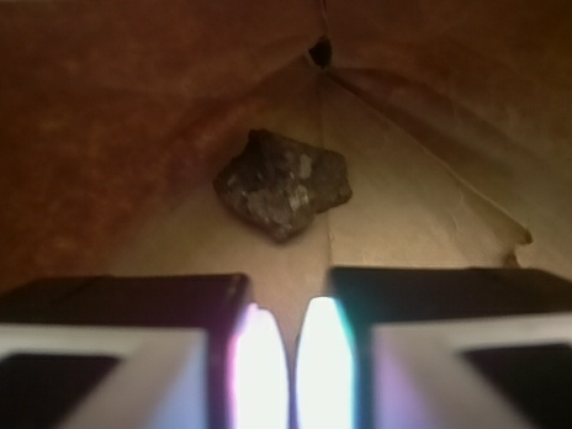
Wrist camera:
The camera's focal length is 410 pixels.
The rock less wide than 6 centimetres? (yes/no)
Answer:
yes
